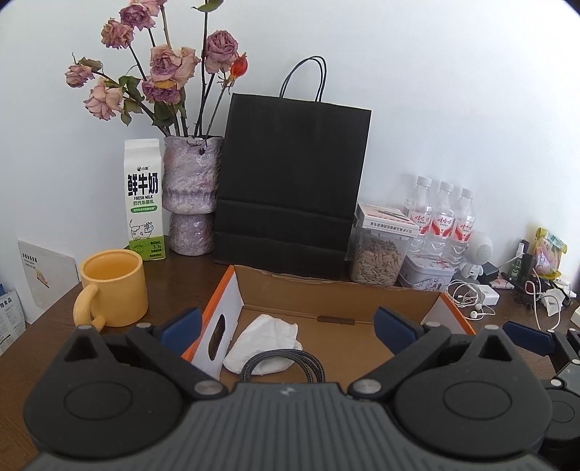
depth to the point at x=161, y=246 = 19.5 in
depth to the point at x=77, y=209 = 24.9 in
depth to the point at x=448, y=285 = 19.6 in
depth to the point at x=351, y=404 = 2.1 in
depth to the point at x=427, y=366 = 2.8 in
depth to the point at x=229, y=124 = 17.6 in
